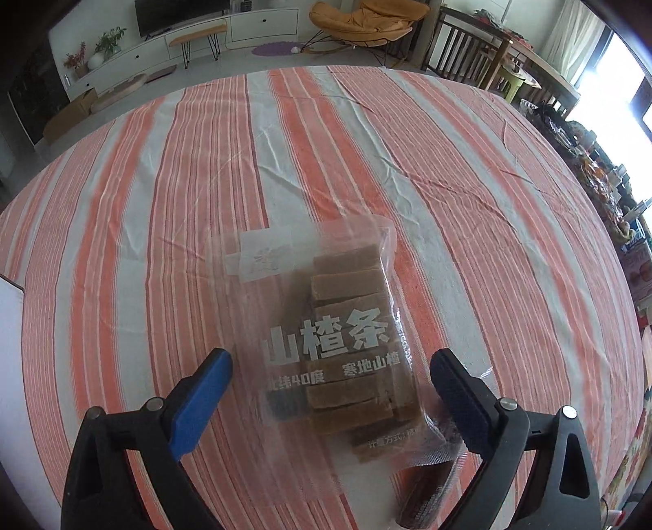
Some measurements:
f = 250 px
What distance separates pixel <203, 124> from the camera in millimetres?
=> Approximately 179 millimeters.
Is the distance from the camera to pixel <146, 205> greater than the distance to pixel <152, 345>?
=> yes
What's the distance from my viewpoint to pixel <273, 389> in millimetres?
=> It's 95 millimeters away.
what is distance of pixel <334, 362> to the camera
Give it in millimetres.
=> Somewhere near 96 millimeters.
